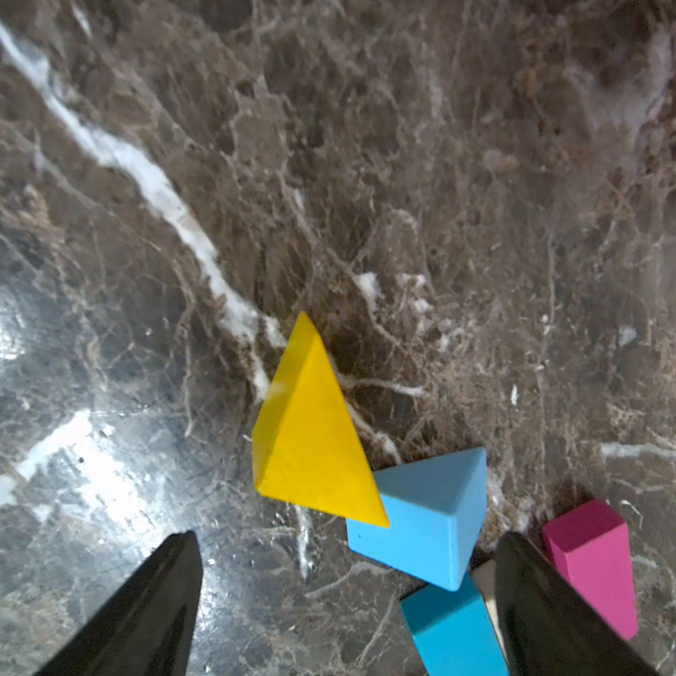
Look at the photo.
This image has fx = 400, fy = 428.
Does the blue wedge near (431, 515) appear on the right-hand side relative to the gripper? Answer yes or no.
Yes

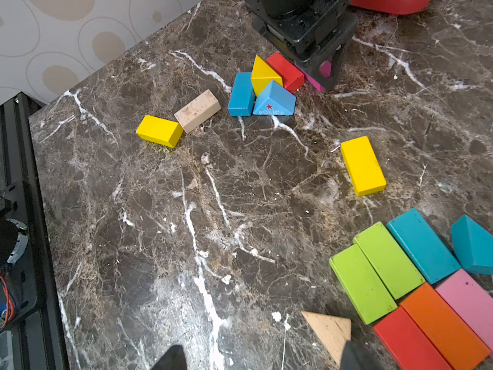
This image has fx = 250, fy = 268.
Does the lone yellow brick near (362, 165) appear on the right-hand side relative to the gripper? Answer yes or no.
Yes

